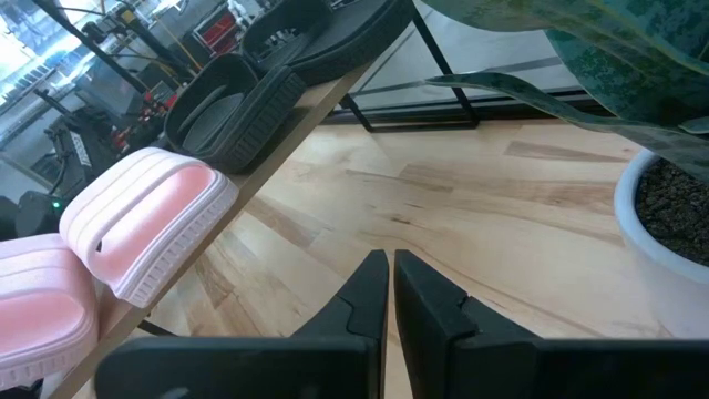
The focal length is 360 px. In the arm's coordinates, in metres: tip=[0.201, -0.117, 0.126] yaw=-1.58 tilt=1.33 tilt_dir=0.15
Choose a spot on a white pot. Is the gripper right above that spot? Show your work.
White pot: at (676, 276)
Where the gripper would land: below the picture
Error right in the picture ≈ 0.080 m
Error up in the picture ≈ 0.016 m
Picture right, in the arm's axes = (cos(yaw), sin(yaw)) = (cos(-1.58), sin(-1.58)) = (-0.009, -1.000)
Picture up, in the arm's axes = (-sin(yaw), cos(yaw)) = (1.000, -0.009)
Move = error right × picture right + error up × picture up = 0.080 × (-0.009, -1.000) + 0.016 × (1.000, -0.009) = (0.015, -0.080) m
Goal = tip + move = (0.201, -0.117) + (0.015, -0.080) = (0.216, -0.197) m
Distance to move = √(0.015² + (-0.080)²) = 0.081 m
Lined up (within 0.02 m)? 0.081 ≥ 0.02, so no
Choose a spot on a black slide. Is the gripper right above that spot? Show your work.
Black slide: at (348, 33)
Where the gripper would land: below the picture
Error right in the picture ≈ -0.002 m
Error up in the picture ≈ 0.215 m
Picture right, in the arm's axes = (cos(yaw), sin(yaw)) = (cos(-1.58), sin(-1.58)) = (-0.009, -1.000)
Picture up, in the arm's axes = (-sin(yaw), cos(yaw)) = (1.000, -0.009)
Move = error right × picture right + error up × picture up = -0.002 × (-0.009, -1.000) + 0.215 × (1.000, -0.009) = (0.215, 0.000) m
Goal = tip + move = (0.201, -0.117) + (0.215, 0.000) = (0.416, -0.117) m
Distance to move = √(0.215² + 0.000²) = 0.215 m
Lined up (within 0.02 m)? 0.215 ≥ 0.02, so no
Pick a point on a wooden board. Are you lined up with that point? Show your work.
Wooden board: at (122, 316)
Where the gripper would land: below the picture
Error right in the picture ≈ -0.220 m
Error up in the picture ≈ 0.075 m
Picture right, in the arm's axes = (cos(yaw), sin(yaw)) = (cos(-1.58), sin(-1.58)) = (-0.009, -1.000)
Picture up, in the arm's axes = (-sin(yaw), cos(yaw)) = (1.000, -0.009)
Move = error right × picture right + error up × picture up = -0.220 × (-0.009, -1.000) + 0.075 × (1.000, -0.009) = (0.077, 0.219) m
Goal = tip + move = (0.201, -0.117) + (0.077, 0.219) = (0.278, 0.102) m
Distance to move = √(0.077² + 0.219²) = 0.232 m
Lined up (within 0.02 m)? 0.232 ≥ 0.02, so no
